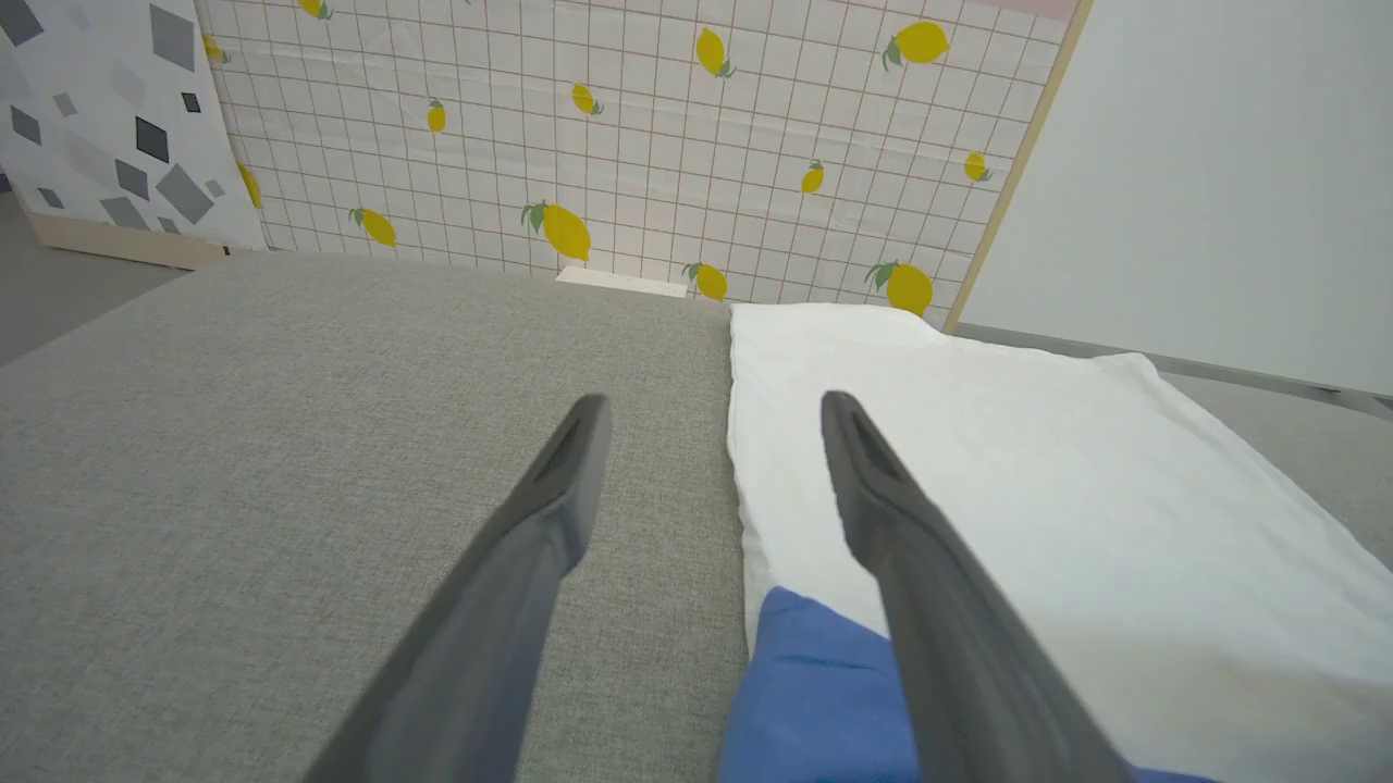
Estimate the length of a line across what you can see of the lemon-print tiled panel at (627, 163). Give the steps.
Actual size ≈ 126.0 cm
Edges: (241, 163), (1013, 163)
Apparent size = 1013 - 241 = 772 px
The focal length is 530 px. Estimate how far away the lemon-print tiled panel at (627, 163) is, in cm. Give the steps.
Distance from the camera = focal length * actual size / apparent size = 530 * 126.0 / 772 = 86.5 cm
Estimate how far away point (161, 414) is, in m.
0.246
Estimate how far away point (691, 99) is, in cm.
77.1
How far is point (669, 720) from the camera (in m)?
0.163
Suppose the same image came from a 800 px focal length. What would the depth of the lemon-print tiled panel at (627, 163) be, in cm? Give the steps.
Distance from the camera = focal length * actual size / apparent size = 800 * 126.0 / 772 = 130.6 cm
